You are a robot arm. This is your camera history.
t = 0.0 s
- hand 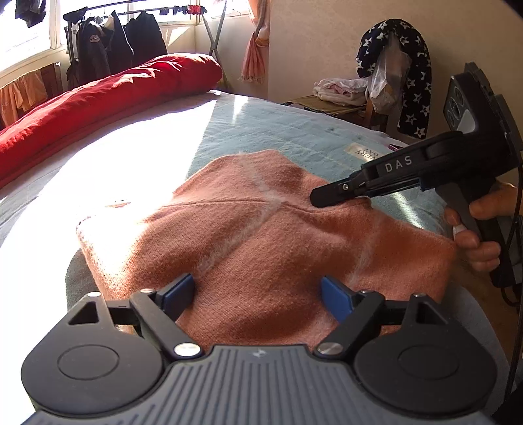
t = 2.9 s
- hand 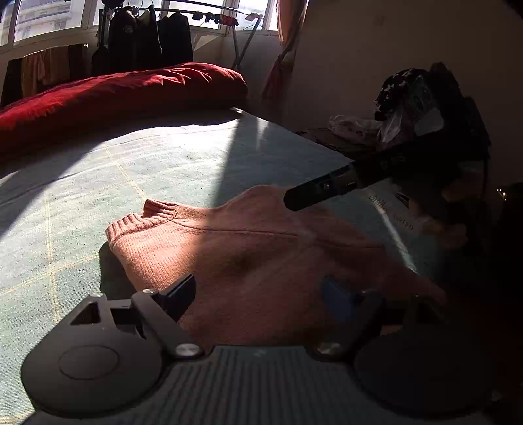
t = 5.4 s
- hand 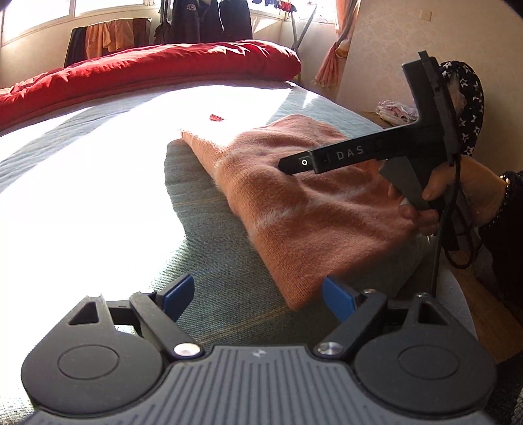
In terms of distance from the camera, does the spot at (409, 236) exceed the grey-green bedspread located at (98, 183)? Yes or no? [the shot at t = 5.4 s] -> no
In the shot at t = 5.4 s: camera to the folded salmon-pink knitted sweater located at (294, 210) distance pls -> 21.2 centimeters
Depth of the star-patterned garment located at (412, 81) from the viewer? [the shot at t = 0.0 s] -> 81.2 centimeters
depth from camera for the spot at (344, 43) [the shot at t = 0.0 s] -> 117.7 centimeters
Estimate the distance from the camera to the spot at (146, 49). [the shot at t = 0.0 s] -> 130.9 centimeters
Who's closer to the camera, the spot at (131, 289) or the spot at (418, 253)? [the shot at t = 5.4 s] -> the spot at (131, 289)
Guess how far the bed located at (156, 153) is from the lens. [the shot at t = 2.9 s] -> 47.8 centimeters
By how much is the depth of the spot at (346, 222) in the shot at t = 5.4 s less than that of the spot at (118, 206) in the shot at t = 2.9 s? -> 9.9 centimeters
